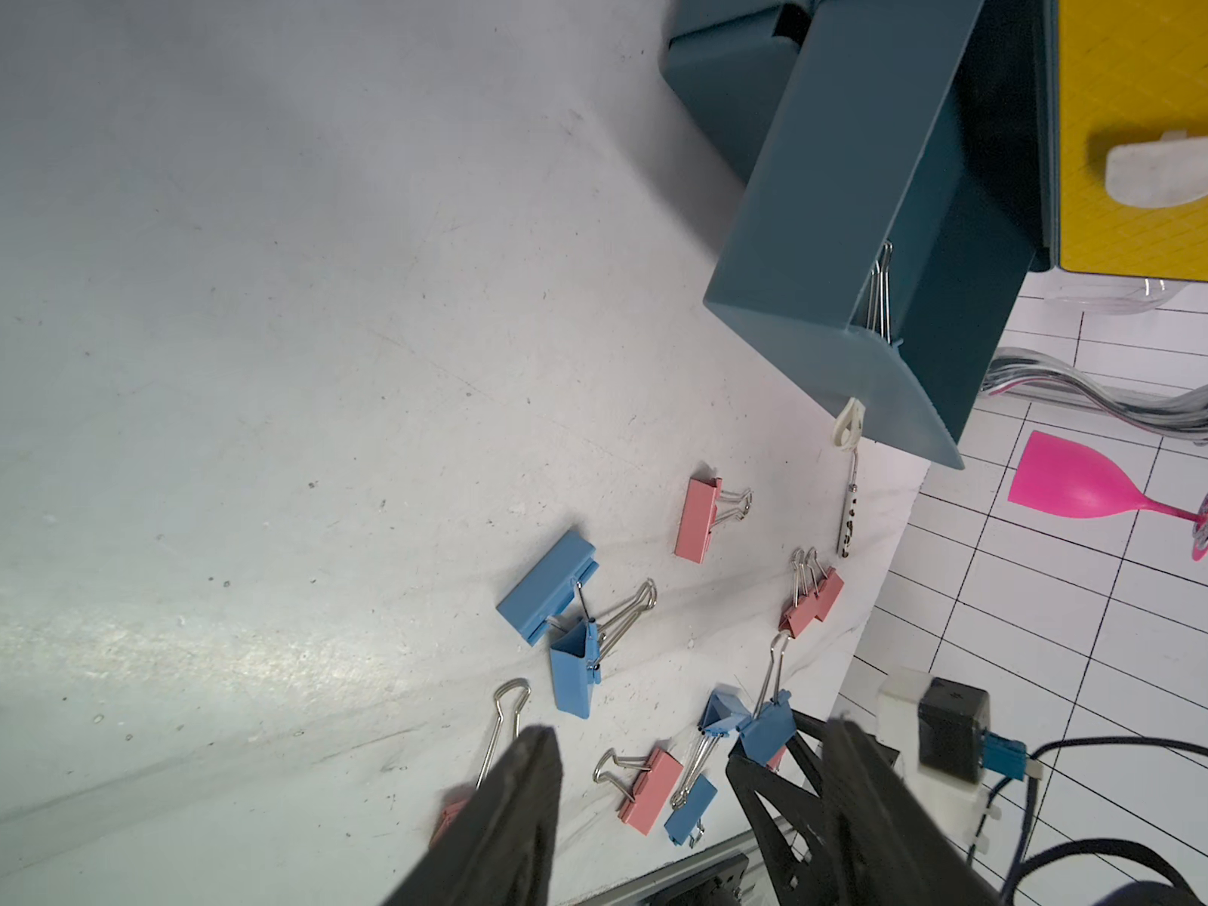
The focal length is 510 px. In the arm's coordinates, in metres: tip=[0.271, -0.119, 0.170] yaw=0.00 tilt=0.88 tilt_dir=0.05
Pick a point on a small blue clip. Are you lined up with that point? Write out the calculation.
Small blue clip: at (684, 825)
Going straight down, the gripper lands at: (351, 486)
Gap right in the picture ~ 0.166 m
Gap up in the picture ~ -0.377 m
Picture right, in the arm's axes = (cos(yaw), sin(yaw)) = (cos(0.00), sin(0.00)) = (1.000, 0.000)
Picture up, in the arm's axes = (-sin(yaw), cos(yaw)) = (0.000, 1.000)
Move = gap right * picture right + gap up * picture up = 0.166 * (1.000, 0.000) + (-0.377) * (0.000, 1.000) = (0.166, -0.377) m
New position = tip + move = (0.271, -0.119) + (0.166, -0.377) = (0.437, -0.496) m
Length of the move = sqrt(0.166**2 + (-0.377)**2) = 0.412 m
Lined up (within 0.02 m)? 0.412 >= 0.02, so no
